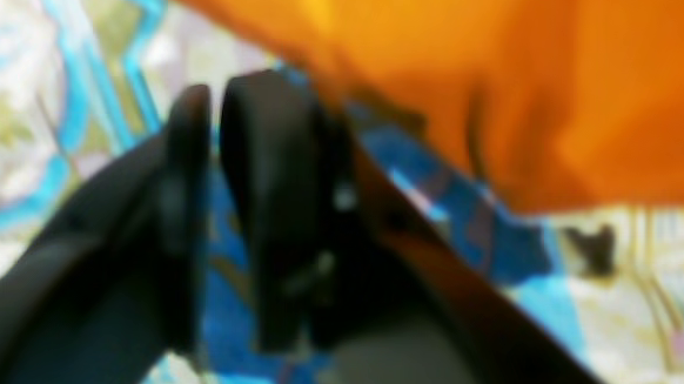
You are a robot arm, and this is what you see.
Point 500,162 appears at a camera distance of 0.15 m.
The image puts point 634,140 at a depth of 0.14 m.
The distance between the lens and point 441,262 is 0.08 m.
From the viewpoint of this photo, point 67,172 is 0.15 m away.
